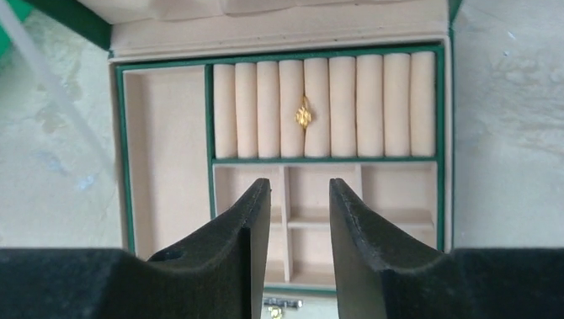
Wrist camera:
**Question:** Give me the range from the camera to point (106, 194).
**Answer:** 341 millimetres

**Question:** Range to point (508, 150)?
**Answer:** 253 millimetres

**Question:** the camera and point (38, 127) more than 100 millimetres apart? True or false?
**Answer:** true

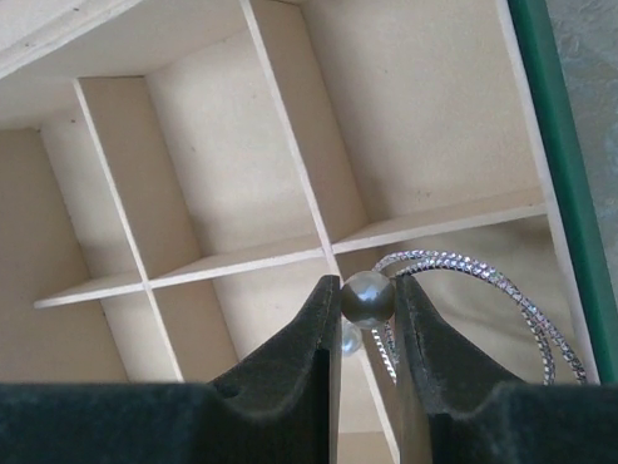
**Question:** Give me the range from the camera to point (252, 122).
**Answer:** 205 millimetres

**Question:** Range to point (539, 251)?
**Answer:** 165 millimetres

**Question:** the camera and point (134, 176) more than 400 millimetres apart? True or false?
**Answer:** false

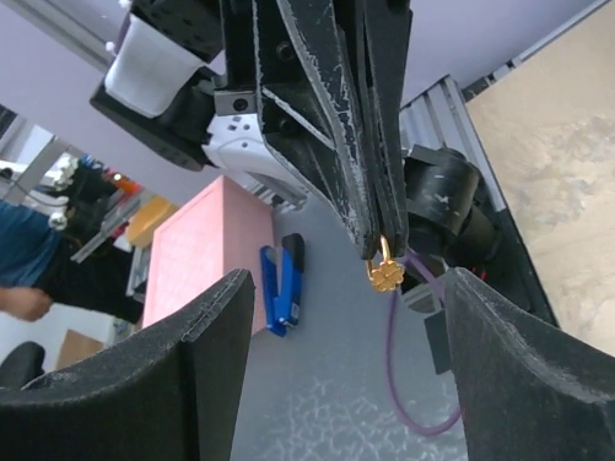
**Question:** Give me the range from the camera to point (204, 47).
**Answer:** 330 millimetres

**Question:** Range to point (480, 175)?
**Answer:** 618 millimetres

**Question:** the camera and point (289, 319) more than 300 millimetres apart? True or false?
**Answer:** true

